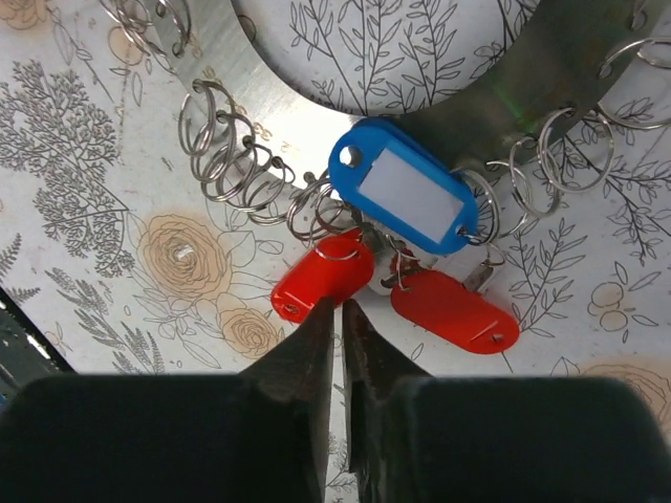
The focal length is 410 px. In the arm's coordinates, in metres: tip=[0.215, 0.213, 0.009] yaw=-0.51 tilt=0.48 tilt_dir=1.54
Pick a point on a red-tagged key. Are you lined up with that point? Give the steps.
Red-tagged key: pixel (434, 301)
Where the gripper would land: (341, 297)
Offset right in the picture ≈ 0.034 m
Offset up in the picture ≈ 0.007 m
Picture right, in the arm's axes = (cos(yaw), sin(yaw)) = (cos(-0.51), sin(-0.51)) = (0.873, -0.488)
Picture up, in the arm's axes = (-sin(yaw), cos(yaw)) = (0.488, 0.873)
Move = offset right × picture right + offset up × picture up = 0.034 × (0.873, -0.488) + 0.007 × (0.488, 0.873) = (0.033, -0.010) m
New position = tip + move = (0.215, 0.213) + (0.033, -0.010) = (0.248, 0.203) m
Length of the move = √(0.033² + (-0.010)²) = 0.034 m
Lined up (within 0.02 m)? 0.034 ≥ 0.02, so no
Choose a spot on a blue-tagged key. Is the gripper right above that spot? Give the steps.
Blue-tagged key: pixel (381, 170)
Where the gripper would land: (341, 297)
Offset right in the picture ≈ 0.016 m
Offset up in the picture ≈ 0.054 m
Picture right, in the arm's axes = (cos(yaw), sin(yaw)) = (cos(-0.51), sin(-0.51)) = (0.873, -0.488)
Picture up, in the arm's axes = (-sin(yaw), cos(yaw)) = (0.488, 0.873)
Move = offset right × picture right + offset up × picture up = 0.016 × (0.873, -0.488) + 0.054 × (0.488, 0.873) = (0.040, 0.039) m
New position = tip + move = (0.215, 0.213) + (0.040, 0.039) = (0.255, 0.252) m
Length of the move = √(0.040² + 0.039²) = 0.056 m
Lined up (within 0.02 m)? 0.056 ≥ 0.02, so no
